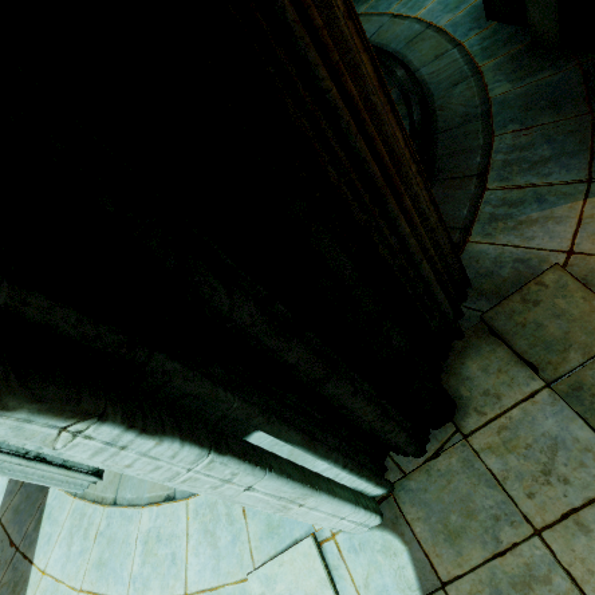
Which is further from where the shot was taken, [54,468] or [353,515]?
[54,468]

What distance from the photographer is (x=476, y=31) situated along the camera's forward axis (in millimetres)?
6436

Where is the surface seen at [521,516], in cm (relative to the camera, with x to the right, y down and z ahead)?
(165, 164, 338)

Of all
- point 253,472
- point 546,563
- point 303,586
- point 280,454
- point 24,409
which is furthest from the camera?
point 303,586

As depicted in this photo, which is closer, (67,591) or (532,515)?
(532,515)

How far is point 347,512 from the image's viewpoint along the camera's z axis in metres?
3.32

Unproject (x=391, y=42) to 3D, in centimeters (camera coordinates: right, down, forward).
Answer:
(155, -432, 740)

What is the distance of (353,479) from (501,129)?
437 centimetres

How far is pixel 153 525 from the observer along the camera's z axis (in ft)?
16.1

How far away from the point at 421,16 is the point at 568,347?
20.4 ft

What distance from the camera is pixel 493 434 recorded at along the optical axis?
372cm

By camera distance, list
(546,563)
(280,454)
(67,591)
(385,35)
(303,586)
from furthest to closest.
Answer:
(385,35)
(67,591)
(303,586)
(546,563)
(280,454)

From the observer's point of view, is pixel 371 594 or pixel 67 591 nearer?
pixel 371 594

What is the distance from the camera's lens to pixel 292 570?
12.7 ft

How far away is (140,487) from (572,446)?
4.66 m

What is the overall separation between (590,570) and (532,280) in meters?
2.21

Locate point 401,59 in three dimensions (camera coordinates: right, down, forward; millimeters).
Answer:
(1616, -3807, 7021)

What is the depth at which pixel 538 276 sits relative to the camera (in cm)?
406

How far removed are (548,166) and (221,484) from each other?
4567mm

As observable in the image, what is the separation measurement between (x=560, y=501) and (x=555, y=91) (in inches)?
174

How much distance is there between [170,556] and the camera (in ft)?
15.1

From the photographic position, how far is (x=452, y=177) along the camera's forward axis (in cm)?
532

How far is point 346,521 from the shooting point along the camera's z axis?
3.46 meters
